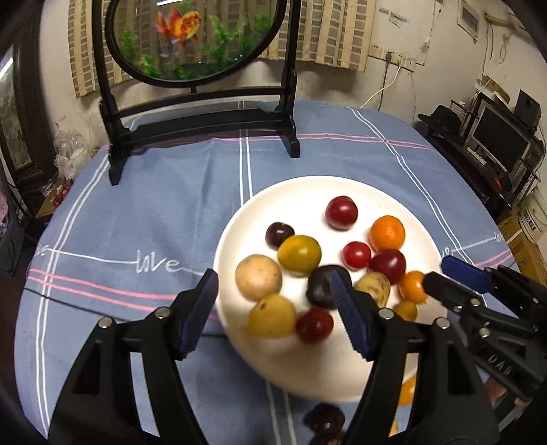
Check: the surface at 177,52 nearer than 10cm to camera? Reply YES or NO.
NO
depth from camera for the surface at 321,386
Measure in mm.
123mm from the camera.
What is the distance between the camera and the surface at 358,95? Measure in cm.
Looks like 92.3cm.
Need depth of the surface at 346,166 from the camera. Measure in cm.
Depth: 34.0cm.
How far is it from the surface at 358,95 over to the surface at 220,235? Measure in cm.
Best guess: 108.7cm.
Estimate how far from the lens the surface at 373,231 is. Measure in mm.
It's about 217mm away.
